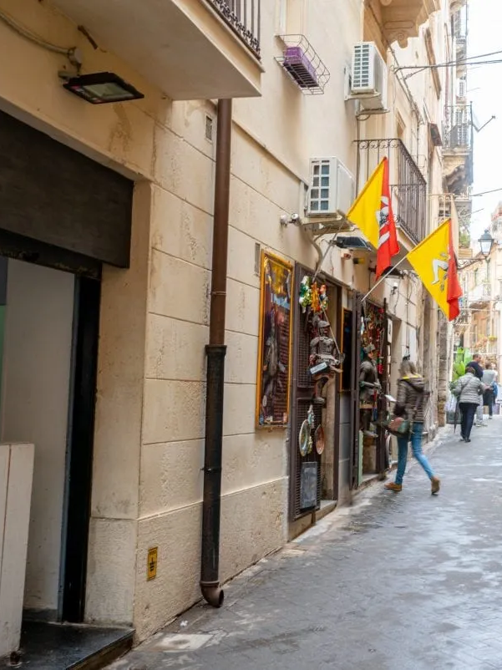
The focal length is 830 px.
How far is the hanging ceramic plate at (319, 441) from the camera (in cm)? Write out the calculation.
Opposite edges: (319, 424), (319, 455)
Physical size ≈ 36.6 cm
Size in the image = 455 - 424 = 31 px
Depth = focal length * physical size / size in the image = 830 * 36.6 / 31 = 979.9 cm
